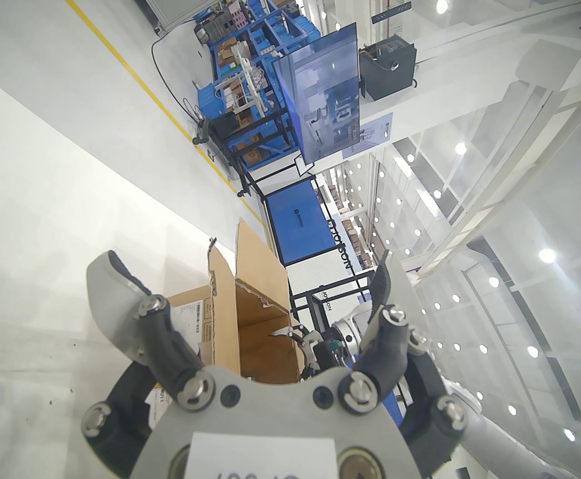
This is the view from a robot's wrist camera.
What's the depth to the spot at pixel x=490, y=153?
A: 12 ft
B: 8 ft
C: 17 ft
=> A
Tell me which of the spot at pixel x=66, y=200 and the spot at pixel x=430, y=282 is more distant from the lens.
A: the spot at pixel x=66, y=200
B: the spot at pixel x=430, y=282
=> B
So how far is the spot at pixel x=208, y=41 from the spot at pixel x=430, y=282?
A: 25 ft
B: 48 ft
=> A
